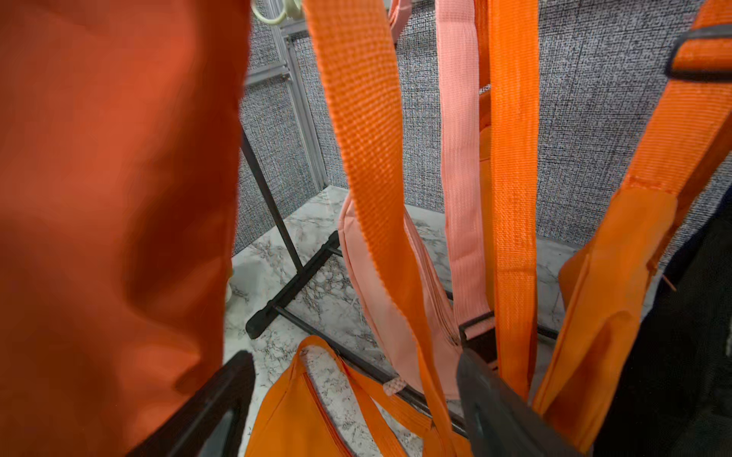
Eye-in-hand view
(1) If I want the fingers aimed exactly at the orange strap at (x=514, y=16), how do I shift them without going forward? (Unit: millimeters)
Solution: right by 94 mm; up by 123 mm
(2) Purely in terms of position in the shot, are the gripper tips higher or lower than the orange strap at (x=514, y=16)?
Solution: lower
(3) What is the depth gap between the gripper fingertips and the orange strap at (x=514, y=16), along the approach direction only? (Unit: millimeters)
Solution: 128 mm
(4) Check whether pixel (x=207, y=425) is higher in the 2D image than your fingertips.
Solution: no
